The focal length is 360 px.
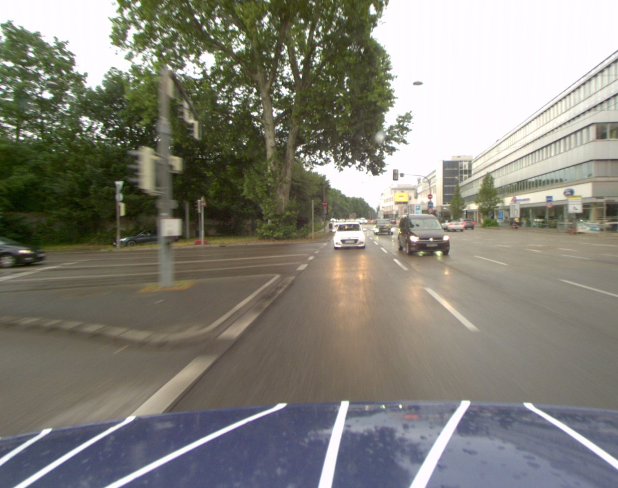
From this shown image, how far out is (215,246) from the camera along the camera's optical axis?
25931 mm

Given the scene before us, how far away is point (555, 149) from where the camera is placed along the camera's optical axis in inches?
1538

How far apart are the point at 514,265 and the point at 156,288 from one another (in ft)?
36.0

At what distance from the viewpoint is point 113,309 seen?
7.55 m

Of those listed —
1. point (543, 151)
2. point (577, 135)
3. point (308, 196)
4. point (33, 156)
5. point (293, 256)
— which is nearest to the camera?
point (293, 256)

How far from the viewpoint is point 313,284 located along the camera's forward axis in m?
9.54

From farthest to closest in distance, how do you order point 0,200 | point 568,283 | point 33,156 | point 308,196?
1. point 308,196
2. point 33,156
3. point 0,200
4. point 568,283

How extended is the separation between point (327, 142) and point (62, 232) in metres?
23.6

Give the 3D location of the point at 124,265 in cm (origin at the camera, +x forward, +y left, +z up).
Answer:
(1666, 790, -90)

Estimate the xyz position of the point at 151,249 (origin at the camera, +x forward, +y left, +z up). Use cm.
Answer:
(2549, 1040, -30)

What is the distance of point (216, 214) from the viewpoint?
135ft

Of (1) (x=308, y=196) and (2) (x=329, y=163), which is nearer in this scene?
(2) (x=329, y=163)

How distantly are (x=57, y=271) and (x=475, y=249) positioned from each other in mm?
18664

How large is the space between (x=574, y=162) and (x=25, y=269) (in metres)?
45.1

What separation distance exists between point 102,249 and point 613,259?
1113 inches

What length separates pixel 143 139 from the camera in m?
35.4

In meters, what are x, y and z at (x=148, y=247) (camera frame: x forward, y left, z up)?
(26.86, 11.15, -0.16)

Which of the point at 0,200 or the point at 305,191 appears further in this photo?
the point at 305,191

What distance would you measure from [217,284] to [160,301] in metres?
1.93

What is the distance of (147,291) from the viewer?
9.16 meters

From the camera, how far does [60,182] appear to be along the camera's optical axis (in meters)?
30.9

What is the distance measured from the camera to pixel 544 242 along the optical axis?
20456mm

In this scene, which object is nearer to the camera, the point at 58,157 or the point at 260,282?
the point at 260,282
